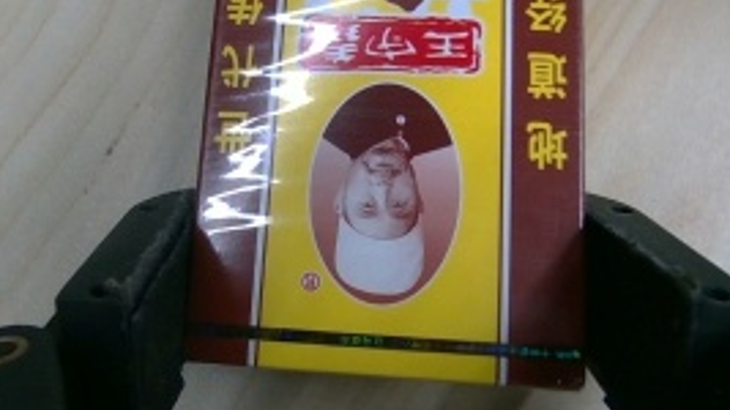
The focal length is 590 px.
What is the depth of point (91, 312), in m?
0.07
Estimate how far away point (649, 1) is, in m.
0.12
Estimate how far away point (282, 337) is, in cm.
8.3
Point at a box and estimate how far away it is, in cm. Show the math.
Position in the image: (386, 255)
Edges: (206, 127), (580, 127)
Size in pixels = 580 − 206 = 374 px
Real size ≈ 5.5 cm
Depth = focal length × real size / size in pixels = 590 × 5.5 / 374 = 8.7 cm
